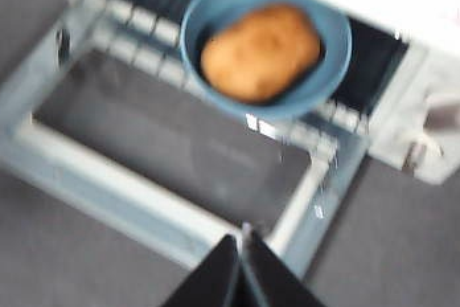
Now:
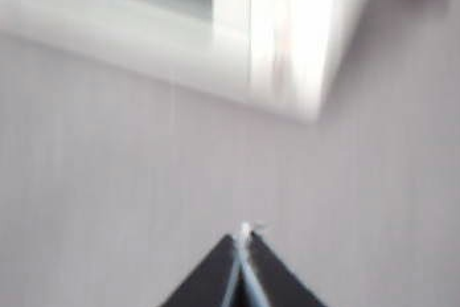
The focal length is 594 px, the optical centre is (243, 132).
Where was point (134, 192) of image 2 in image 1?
hidden
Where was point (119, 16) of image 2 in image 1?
hidden
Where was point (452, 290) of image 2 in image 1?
out of view
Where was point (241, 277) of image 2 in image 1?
on the gripper
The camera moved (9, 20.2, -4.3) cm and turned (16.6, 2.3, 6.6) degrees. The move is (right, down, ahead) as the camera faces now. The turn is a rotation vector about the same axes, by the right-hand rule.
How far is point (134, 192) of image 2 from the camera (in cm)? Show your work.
In image 1: hidden, so can't triangulate
Depth by eye ≈ 47.7 cm
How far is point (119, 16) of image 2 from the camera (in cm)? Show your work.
In image 1: hidden, so can't triangulate
Depth by eye ≈ 55.5 cm
